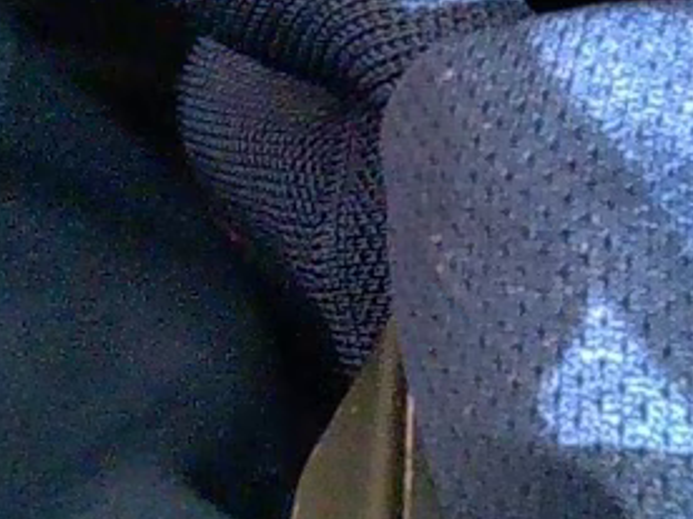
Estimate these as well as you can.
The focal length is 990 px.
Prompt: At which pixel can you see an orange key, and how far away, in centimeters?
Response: can't see any orange key

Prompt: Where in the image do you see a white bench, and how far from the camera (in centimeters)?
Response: not visible

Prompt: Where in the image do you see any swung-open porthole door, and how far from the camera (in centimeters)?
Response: not in this picture

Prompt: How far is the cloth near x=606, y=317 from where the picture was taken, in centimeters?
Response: approx. 6.6 centimetres

